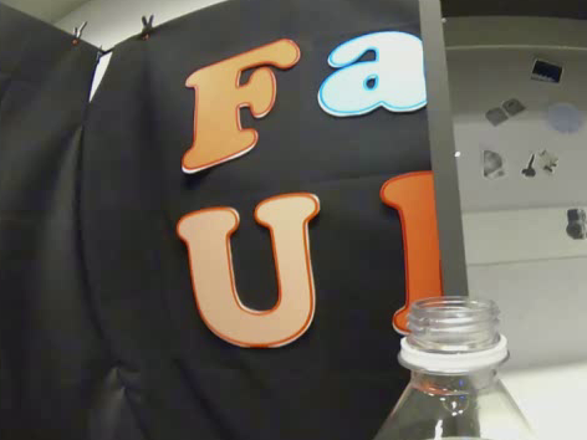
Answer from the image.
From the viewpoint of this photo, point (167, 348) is 898 mm away.
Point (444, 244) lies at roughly 226 mm from the camera.
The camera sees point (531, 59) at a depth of 486 mm.
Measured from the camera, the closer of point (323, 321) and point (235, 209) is point (323, 321).
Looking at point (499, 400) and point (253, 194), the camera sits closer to point (499, 400).
